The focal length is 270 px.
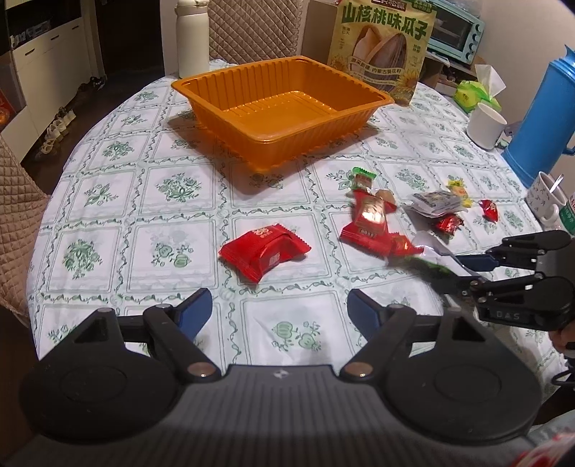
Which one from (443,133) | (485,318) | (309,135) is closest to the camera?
(485,318)

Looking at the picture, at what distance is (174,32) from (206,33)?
3.008 feet

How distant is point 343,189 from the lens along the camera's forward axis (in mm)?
310

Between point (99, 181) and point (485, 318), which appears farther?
point (99, 181)

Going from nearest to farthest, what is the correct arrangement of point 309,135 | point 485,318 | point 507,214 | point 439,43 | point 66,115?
1. point 485,318
2. point 309,135
3. point 507,214
4. point 439,43
5. point 66,115

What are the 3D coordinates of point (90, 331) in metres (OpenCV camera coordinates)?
(-0.067, 0.036, 0.071)

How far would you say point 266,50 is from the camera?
3.287ft

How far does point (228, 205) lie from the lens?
0.278 m

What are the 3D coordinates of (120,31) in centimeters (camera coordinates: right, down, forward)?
(-170.5, -207.8, 187.7)

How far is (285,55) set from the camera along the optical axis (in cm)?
102.7

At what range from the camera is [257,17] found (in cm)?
88.0

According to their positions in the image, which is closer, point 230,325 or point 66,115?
point 230,325

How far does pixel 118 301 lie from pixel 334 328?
188mm

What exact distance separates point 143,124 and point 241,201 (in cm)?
23.8

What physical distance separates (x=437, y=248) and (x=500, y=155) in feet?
1.469

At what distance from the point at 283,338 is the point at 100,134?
0.409 metres

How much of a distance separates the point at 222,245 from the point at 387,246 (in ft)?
0.519

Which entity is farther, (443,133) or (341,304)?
(443,133)

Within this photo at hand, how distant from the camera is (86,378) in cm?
4.6

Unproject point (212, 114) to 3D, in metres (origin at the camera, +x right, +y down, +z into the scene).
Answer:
(-0.076, -0.124, 0.271)

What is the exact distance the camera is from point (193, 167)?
0.308 m

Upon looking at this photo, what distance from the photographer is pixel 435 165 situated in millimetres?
375

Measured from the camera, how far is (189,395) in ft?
0.163
